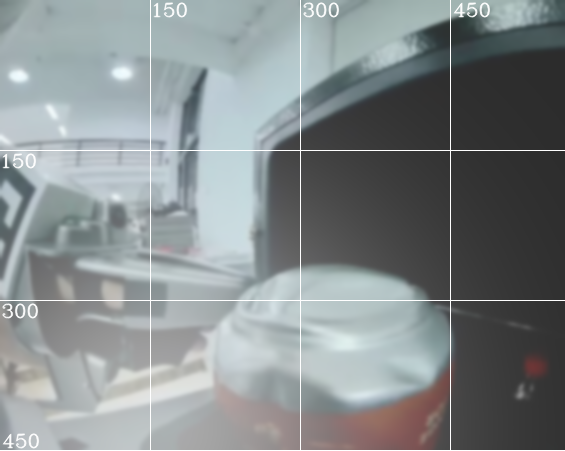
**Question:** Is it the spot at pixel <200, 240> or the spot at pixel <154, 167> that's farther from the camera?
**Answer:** The spot at pixel <154, 167>.

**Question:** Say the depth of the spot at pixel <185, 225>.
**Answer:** 2.18 metres.

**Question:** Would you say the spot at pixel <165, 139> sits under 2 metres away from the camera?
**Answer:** No.

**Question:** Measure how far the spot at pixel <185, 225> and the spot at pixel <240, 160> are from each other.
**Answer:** 0.81 metres.

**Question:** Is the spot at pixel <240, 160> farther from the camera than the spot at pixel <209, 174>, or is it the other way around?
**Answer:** The spot at pixel <209, 174>.

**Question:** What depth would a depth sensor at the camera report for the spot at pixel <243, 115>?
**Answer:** 1.93 metres.

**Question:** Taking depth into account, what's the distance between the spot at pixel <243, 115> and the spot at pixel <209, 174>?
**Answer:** 0.92 metres.

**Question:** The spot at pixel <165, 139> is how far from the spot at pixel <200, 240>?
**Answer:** 4.42 metres.

